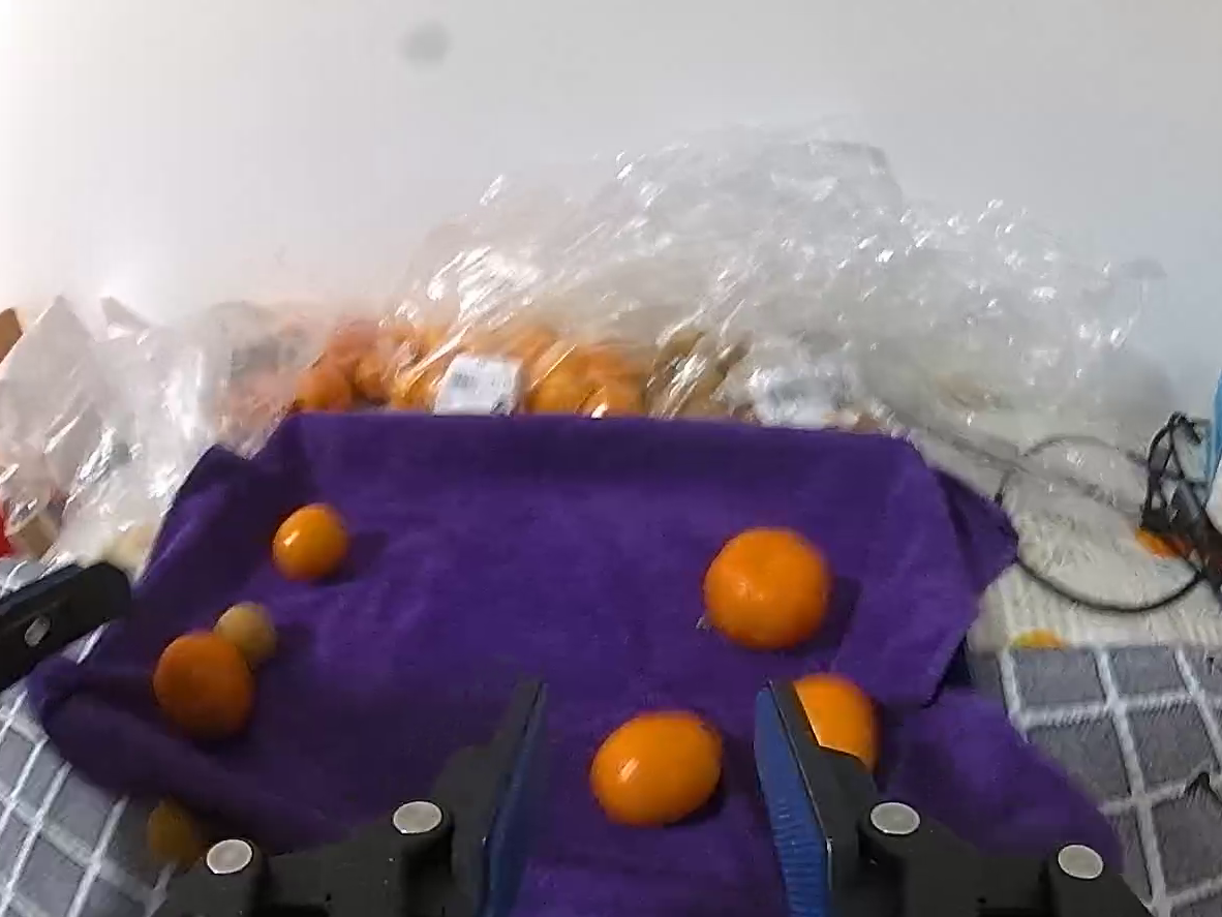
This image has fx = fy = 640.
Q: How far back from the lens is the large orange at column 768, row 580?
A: 0.205 meters.
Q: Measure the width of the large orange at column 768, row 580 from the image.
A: 0.043 meters.
